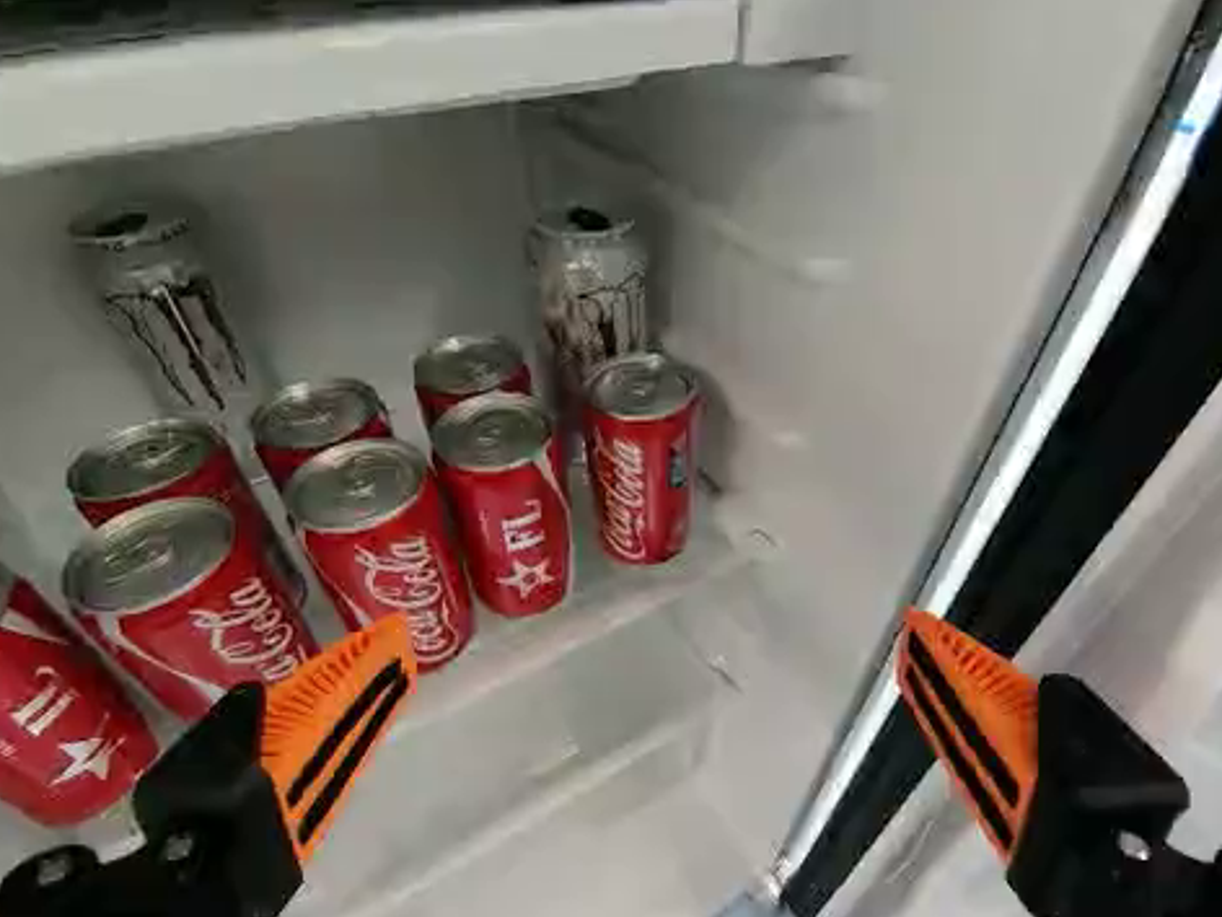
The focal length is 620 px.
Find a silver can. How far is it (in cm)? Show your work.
Position in the image: (166, 309)
Edges: (124, 341), (222, 293)
Size in pixels = √((222 - 124)² + (341 - 293)²) = 109 px
True size ≈ 5.2 cm
Distance = focal length × true size / size in pixels = 620 × 5.2 / 109 = 29.6 cm
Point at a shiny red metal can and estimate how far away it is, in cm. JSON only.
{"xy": [368, 511], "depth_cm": 22.8}
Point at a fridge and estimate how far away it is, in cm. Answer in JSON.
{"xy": [886, 91], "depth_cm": 19.8}
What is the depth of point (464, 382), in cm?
29.3
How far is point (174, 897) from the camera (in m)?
0.096
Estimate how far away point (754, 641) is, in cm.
41.8
